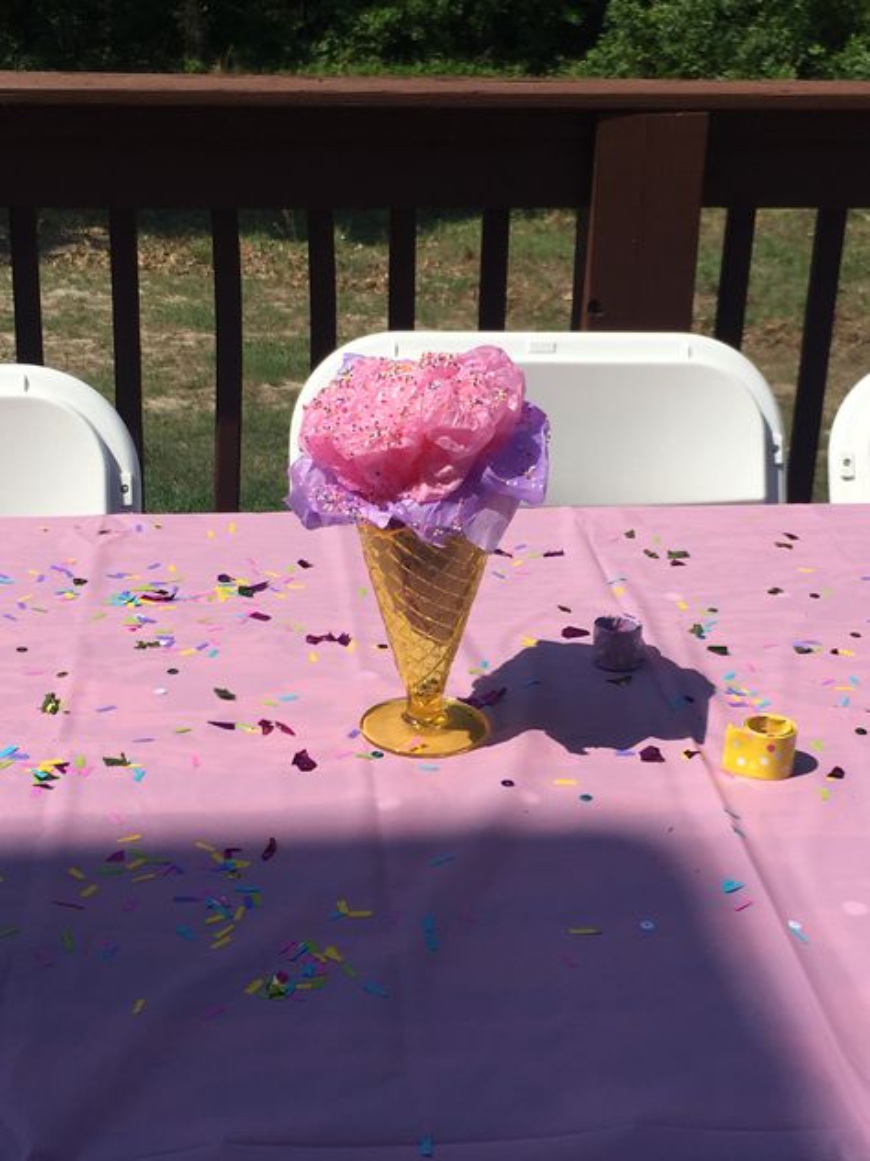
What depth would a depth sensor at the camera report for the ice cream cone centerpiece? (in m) 1.45 m
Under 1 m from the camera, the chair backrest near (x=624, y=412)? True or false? false
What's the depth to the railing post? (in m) 2.64 m
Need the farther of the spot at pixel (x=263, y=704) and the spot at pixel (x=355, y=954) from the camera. the spot at pixel (x=263, y=704)
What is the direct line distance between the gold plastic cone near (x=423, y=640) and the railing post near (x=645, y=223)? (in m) 1.21 m
